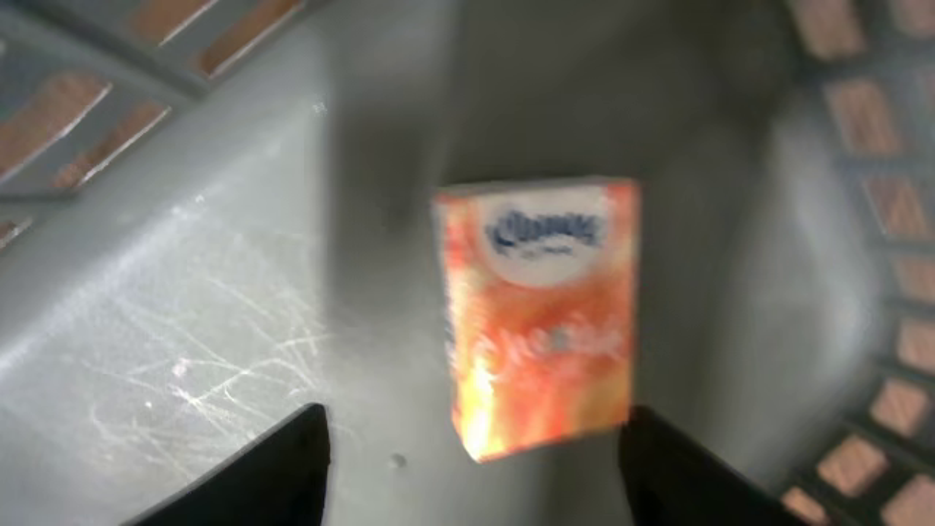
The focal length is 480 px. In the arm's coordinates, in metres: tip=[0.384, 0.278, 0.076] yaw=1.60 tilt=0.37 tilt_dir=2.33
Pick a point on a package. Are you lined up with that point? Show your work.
Package: pixel (536, 240)
Spot straight below the gripper: (418, 334)
Gap right in the picture ≈ 0.026 m
Gap up in the picture ≈ 0.033 m
Picture right, in the arm's axes = (cos(yaw), sin(yaw)) = (cos(1.60), sin(1.60)) = (-0.029, 1.000)
Picture up, in the arm's axes = (-sin(yaw), cos(yaw)) = (-1.000, -0.029)
Move = gap right × picture right + gap up × picture up = 0.026 × (-0.029, 1.000) + 0.033 × (-1.000, -0.029) = (-0.034, 0.025) m
New position = tip + move = (0.384, 0.278) + (-0.034, 0.025) = (0.350, 0.303) m
Distance to move = √((-0.034)² + 0.025²) = 0.042 m
Lined up (within 0.02 m)? 0.042 ≥ 0.02, so no
